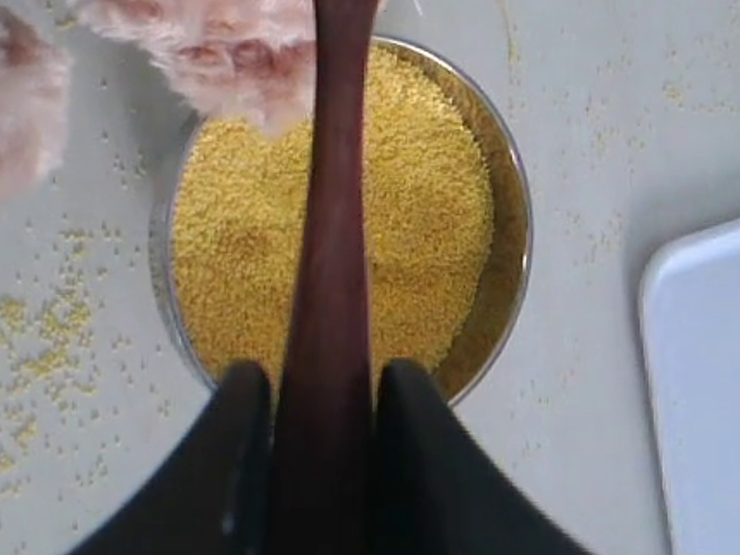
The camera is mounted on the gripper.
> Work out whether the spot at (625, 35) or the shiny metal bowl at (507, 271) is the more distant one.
The spot at (625, 35)
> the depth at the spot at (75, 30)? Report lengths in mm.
290 mm
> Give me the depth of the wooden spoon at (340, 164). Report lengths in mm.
114 mm
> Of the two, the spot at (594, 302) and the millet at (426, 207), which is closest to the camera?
The millet at (426, 207)
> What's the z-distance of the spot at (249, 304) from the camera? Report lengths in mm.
287 mm
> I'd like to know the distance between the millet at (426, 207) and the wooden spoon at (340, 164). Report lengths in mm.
207 mm
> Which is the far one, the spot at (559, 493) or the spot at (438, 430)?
The spot at (559, 493)
